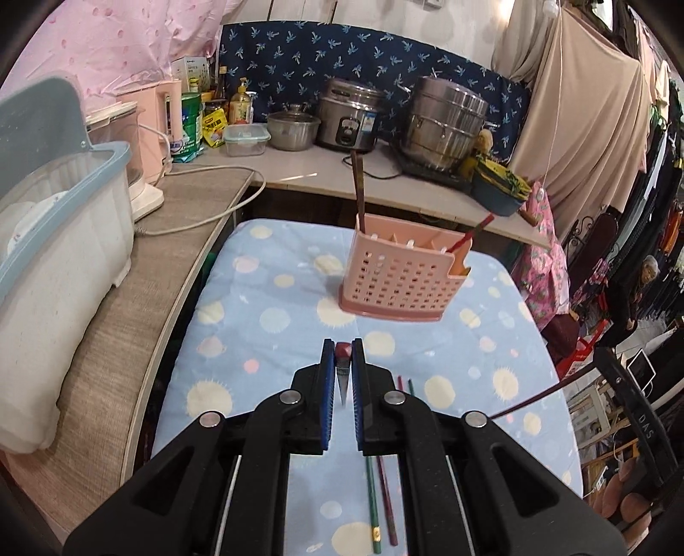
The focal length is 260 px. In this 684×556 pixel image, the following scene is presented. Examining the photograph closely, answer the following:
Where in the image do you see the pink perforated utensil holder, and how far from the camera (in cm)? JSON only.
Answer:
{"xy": [397, 273], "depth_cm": 36.1}

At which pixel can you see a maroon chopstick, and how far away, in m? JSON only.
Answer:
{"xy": [387, 501], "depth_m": 0.221}

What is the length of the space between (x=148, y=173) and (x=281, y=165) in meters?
0.380

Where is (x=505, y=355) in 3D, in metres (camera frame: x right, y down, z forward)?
(0.301, 0.144, 0.405)

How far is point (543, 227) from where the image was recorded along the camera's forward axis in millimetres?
889

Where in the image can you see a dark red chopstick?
[343,351]

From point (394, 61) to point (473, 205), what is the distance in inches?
27.46

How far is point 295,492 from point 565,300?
1.353m

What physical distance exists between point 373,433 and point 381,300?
343 mm

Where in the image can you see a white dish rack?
(51, 239)

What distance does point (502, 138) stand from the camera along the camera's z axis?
93.5 cm

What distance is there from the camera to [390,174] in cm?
81.1

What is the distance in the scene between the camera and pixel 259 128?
2.454 feet

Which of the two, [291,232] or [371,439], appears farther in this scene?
[291,232]

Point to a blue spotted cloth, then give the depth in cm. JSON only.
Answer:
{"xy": [273, 316], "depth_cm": 38.8}

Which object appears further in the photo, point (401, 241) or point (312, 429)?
point (401, 241)

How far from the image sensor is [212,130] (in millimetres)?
747

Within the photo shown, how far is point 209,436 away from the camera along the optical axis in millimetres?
54

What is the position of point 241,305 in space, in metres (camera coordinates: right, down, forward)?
(-0.158, 0.044, 0.388)

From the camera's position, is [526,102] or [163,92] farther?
[526,102]

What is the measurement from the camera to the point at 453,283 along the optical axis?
38.2cm

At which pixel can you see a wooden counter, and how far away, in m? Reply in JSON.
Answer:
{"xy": [128, 300], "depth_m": 0.271}

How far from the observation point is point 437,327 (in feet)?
1.410
